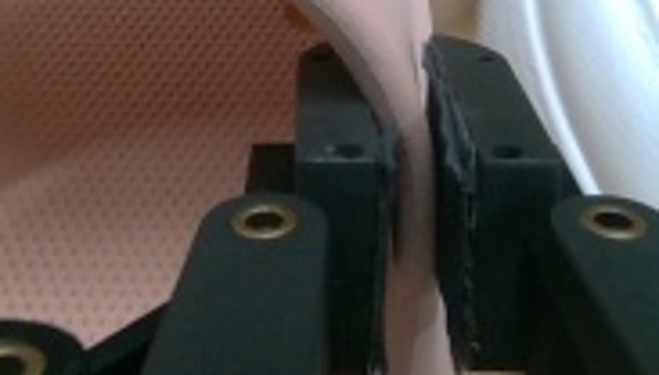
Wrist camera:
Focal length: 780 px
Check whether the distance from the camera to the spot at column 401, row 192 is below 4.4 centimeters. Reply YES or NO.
NO

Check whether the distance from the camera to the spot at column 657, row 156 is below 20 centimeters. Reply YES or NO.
YES

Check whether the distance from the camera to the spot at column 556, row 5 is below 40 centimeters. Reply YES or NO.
YES

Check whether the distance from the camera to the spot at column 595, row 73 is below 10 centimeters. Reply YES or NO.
NO

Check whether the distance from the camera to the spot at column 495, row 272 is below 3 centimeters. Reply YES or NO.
NO

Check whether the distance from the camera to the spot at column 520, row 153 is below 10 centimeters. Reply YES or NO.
YES

